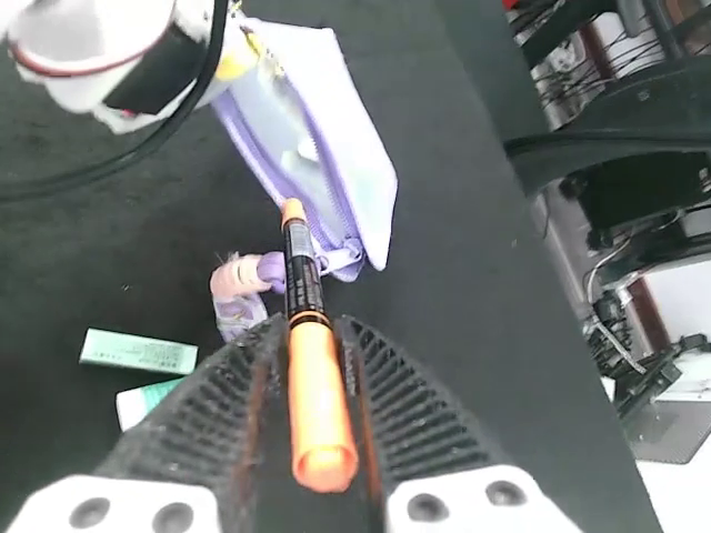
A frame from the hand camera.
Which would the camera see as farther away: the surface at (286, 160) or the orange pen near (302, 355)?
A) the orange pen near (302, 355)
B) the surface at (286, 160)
B
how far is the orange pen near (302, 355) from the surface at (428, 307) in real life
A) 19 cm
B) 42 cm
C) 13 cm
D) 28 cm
D
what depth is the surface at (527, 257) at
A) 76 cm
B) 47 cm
B
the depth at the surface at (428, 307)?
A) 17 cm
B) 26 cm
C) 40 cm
C
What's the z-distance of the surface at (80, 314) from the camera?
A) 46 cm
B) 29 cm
B
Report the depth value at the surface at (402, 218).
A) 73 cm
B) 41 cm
B
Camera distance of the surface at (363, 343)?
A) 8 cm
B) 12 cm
B
